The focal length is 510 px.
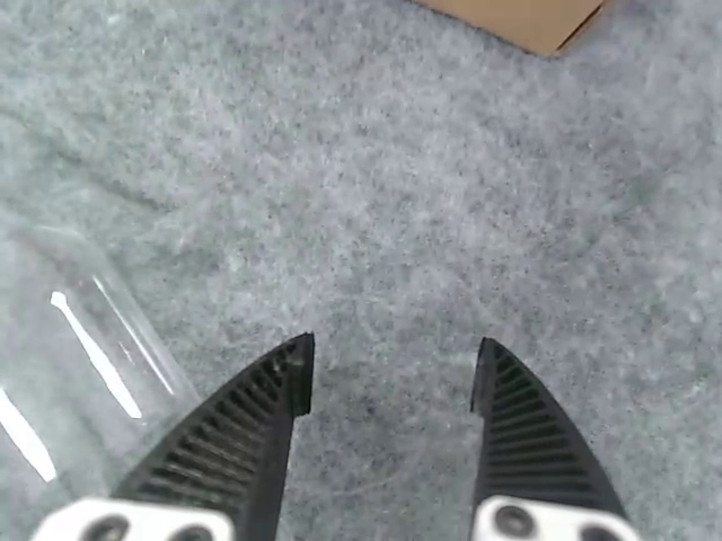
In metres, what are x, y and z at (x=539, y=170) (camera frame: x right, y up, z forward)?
(0.049, 0.029, 0.148)

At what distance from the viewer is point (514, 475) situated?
8.7 centimetres

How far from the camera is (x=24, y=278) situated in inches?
5.08

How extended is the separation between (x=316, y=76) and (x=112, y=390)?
10.0cm

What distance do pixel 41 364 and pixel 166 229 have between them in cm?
4.5

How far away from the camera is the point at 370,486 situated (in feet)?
0.442

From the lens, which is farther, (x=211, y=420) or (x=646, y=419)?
(x=646, y=419)

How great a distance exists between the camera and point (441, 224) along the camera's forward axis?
14.3 centimetres

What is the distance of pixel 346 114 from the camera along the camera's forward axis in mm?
143

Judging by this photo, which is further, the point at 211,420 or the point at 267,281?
the point at 267,281

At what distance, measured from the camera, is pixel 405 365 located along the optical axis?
0.138 m

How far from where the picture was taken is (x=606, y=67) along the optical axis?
0.504ft

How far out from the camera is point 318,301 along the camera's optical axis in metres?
0.137

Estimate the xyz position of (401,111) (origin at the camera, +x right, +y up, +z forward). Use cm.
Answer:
(0.8, 4.6, 14.5)

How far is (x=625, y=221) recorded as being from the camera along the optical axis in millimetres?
150

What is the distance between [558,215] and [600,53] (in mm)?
52

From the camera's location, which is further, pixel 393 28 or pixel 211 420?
pixel 393 28

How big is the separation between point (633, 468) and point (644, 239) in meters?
0.065

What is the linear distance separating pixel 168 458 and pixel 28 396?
63 mm

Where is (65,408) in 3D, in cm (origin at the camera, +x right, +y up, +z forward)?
(-7.6, -3.4, 12.7)
